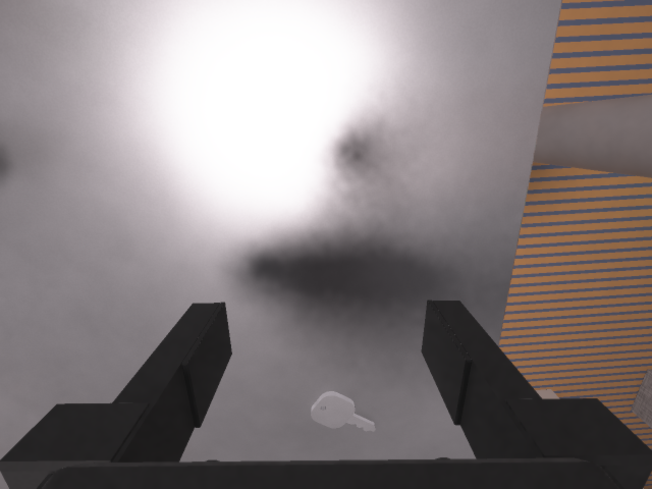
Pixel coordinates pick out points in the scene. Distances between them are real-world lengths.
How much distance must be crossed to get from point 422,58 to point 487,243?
0.341 ft

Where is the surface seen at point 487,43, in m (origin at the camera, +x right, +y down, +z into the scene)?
(0.074, -0.092, 0.137)

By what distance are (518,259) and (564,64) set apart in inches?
23.85

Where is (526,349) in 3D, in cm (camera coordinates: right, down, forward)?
(81.1, 42.7, 121.6)

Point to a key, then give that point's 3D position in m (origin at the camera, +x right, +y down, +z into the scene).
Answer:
[338, 412], at (0.009, 0.116, 0.208)

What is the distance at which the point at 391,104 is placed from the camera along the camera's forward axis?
0.145 meters

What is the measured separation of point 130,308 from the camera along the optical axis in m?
0.177

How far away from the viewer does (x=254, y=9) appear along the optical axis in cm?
12.9

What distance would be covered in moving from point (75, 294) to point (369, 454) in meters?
0.228

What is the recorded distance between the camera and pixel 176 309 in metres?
0.178

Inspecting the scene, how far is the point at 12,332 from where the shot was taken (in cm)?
17.9

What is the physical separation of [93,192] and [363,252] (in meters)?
0.144

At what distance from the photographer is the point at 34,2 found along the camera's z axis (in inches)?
4.92

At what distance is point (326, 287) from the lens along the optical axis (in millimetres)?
178

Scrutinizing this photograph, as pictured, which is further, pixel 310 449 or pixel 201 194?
pixel 310 449

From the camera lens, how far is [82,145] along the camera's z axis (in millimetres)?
145

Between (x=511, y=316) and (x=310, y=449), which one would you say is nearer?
(x=310, y=449)

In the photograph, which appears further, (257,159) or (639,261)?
(639,261)
